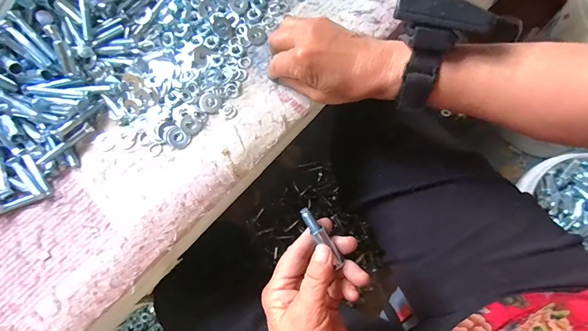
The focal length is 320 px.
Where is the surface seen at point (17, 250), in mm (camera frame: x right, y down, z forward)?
(-254, 78, 290)

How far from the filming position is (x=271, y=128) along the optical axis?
0.314 metres

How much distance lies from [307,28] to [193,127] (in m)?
0.148

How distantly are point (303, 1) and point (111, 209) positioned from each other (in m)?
0.304

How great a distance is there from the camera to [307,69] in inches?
10.49

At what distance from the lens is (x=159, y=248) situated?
28.7 cm

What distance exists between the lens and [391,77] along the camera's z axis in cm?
26.2

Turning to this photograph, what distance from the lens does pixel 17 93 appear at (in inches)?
12.58

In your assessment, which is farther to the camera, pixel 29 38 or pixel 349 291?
pixel 29 38

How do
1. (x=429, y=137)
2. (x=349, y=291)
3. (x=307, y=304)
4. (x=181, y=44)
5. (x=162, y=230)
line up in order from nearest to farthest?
(x=307, y=304), (x=349, y=291), (x=162, y=230), (x=181, y=44), (x=429, y=137)

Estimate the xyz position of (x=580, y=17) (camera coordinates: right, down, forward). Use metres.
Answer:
(0.490, -0.253, 0.539)

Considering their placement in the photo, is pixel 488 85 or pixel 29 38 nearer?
pixel 488 85

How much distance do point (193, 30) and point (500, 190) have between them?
0.401 metres

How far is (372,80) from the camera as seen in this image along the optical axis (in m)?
0.266

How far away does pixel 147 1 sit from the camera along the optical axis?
1.153ft

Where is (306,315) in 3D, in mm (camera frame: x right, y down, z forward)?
(9, 110, 232)

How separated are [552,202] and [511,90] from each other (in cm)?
42.1

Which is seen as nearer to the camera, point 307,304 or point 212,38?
point 307,304

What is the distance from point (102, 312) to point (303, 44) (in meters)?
0.290

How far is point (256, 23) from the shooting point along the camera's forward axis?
1.181ft

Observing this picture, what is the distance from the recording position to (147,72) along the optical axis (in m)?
0.338

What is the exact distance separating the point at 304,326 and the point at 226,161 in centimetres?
15.9

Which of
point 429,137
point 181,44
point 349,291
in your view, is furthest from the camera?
point 429,137
